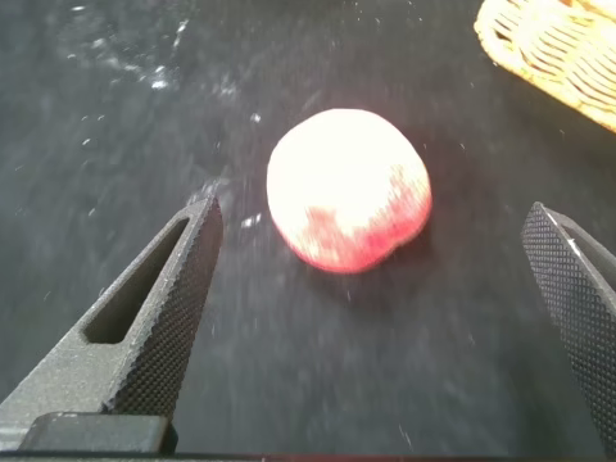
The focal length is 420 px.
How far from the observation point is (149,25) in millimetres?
257

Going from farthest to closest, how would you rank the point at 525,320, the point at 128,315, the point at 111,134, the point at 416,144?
the point at 111,134
the point at 416,144
the point at 525,320
the point at 128,315

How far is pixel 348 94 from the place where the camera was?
223mm

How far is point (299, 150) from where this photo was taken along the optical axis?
16.2 cm

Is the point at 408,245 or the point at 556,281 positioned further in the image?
the point at 408,245

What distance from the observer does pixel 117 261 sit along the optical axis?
0.241 meters

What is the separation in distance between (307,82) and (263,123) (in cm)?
3.3

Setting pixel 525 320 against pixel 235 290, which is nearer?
pixel 525 320

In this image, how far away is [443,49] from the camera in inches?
8.44

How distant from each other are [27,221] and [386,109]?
218 mm

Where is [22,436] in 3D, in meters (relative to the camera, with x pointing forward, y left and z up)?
(0.067, 0.044, -0.032)

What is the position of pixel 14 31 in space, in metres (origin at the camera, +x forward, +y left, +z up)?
(0.279, 0.185, 0.126)

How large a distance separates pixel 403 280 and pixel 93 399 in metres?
0.156

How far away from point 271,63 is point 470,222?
0.455 feet

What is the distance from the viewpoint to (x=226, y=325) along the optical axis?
22.1cm

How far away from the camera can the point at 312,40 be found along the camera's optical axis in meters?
0.232

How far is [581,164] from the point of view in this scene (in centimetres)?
19.1

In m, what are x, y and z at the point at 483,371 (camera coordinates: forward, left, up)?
(0.189, -0.082, -0.066)

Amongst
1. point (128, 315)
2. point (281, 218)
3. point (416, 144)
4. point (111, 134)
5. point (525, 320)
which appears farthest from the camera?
point (111, 134)

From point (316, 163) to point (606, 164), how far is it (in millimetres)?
144

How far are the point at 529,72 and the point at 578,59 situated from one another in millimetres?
28

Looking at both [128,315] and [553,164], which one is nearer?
[128,315]

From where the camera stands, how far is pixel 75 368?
7.6 cm
